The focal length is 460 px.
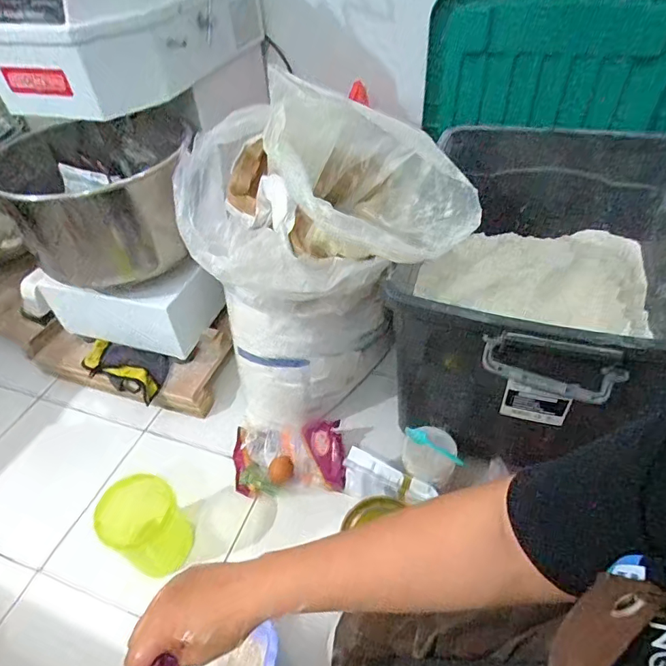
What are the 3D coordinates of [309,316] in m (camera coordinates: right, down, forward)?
(-0.040, -0.027, 0.772)

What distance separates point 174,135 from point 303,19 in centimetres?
45.3

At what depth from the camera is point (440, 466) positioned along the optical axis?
74.9 centimetres

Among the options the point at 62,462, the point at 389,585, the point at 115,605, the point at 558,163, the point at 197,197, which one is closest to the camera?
the point at 389,585

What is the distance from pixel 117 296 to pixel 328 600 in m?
0.724

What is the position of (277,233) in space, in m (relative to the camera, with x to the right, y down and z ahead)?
(-0.080, -0.142, 0.659)

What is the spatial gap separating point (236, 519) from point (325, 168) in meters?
0.625

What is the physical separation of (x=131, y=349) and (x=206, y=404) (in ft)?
0.750

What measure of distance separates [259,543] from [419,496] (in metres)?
0.297

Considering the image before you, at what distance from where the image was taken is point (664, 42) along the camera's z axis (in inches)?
33.69

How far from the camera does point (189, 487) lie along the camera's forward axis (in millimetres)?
891

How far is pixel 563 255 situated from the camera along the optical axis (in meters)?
0.994

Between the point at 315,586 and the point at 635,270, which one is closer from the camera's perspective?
the point at 315,586

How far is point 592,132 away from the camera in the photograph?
101.8cm

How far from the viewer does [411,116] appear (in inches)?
48.46

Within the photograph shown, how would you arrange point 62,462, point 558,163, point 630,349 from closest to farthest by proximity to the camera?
point 630,349 → point 62,462 → point 558,163

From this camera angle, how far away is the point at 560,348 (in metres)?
0.562

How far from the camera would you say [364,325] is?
82.4 centimetres

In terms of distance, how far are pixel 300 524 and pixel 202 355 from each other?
42.8 cm

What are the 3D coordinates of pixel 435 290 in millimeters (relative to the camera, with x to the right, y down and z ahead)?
(211, -88, 945)

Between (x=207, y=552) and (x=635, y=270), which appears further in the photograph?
(x=635, y=270)

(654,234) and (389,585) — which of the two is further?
(654,234)

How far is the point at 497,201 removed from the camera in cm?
118.0
